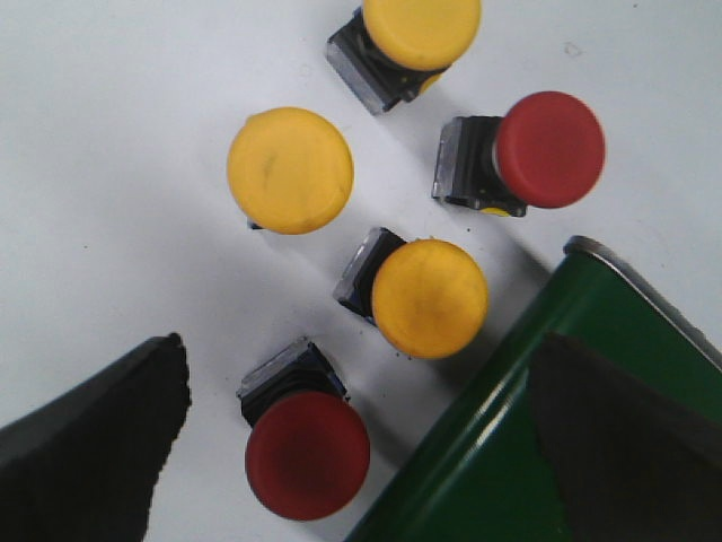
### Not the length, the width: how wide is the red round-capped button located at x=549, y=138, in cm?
around 3.7 cm

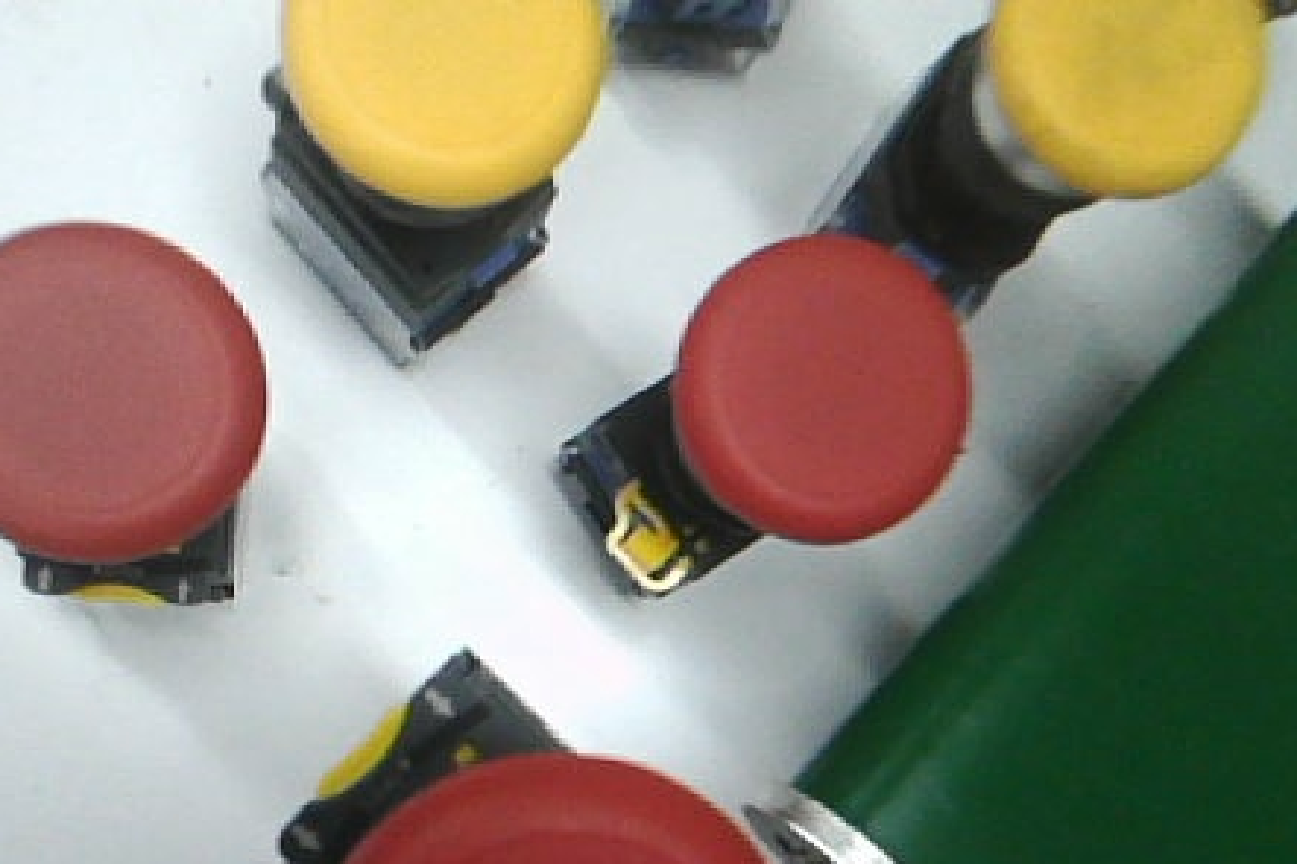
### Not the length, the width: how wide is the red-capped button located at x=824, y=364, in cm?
around 3.7 cm

